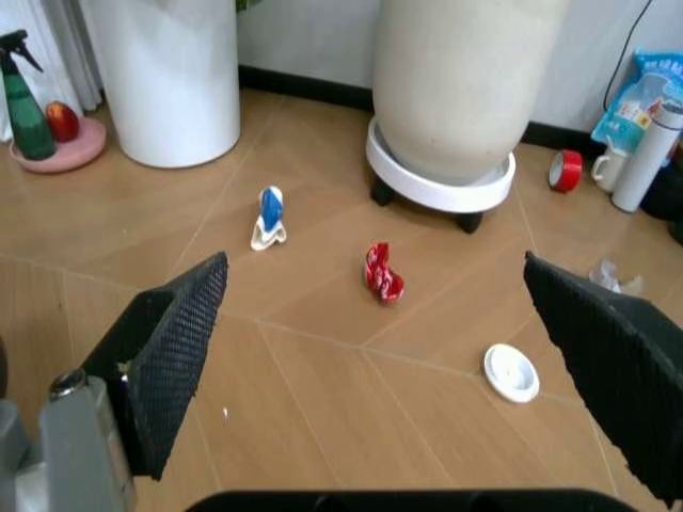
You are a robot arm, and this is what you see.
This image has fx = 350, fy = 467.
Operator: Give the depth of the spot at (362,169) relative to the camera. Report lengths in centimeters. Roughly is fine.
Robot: Its depth is about 101 cm.
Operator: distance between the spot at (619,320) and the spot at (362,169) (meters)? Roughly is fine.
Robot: Straight line: 0.96 m.
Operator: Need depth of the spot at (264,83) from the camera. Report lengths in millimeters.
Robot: Roughly 1285 mm.
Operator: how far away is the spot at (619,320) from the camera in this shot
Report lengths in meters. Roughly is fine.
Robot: Maybe 0.08 m.
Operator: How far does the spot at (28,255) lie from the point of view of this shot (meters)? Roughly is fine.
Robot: 0.70 m, roughly.
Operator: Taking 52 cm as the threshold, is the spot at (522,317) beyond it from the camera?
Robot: Yes.
